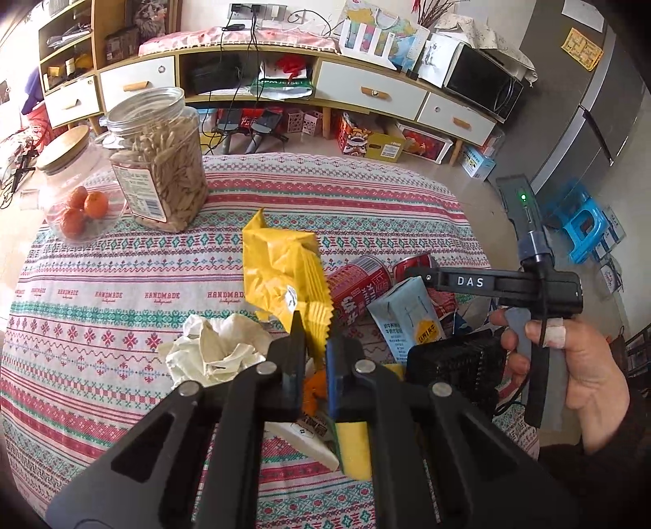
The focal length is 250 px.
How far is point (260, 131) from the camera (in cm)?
83.9
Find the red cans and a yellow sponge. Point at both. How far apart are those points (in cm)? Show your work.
Red cans: at (357, 291), depth ≈ 21.8 cm
Yellow sponge: at (353, 448), depth ≈ 13.0 cm
Gap across the image ≈ 9.8 cm
Depth gap = 21.8 - 13.0 = 8.8 cm
Straight-line distance = √(gap across the image² + depth gap²) = √(9.8² + 8.8²) = 13.2 cm
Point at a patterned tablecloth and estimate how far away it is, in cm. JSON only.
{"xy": [122, 325], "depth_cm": 18.8}
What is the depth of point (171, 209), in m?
0.236
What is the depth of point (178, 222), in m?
0.252
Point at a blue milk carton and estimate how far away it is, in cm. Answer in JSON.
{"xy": [407, 321], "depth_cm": 19.1}
